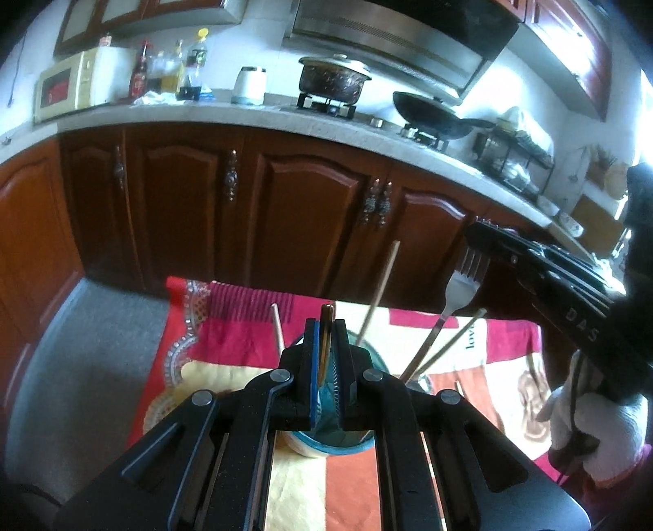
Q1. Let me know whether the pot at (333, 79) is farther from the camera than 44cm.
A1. Yes.

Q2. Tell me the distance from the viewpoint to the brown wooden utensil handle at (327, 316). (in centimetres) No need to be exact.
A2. Roughly 12cm.

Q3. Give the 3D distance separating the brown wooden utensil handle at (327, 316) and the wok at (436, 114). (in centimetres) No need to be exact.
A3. Roughly 86cm.

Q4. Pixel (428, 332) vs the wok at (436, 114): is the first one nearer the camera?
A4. Yes.

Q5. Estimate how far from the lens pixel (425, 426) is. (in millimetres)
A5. Roughly 64mm.

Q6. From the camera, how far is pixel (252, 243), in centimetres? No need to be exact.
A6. Roughly 77cm.

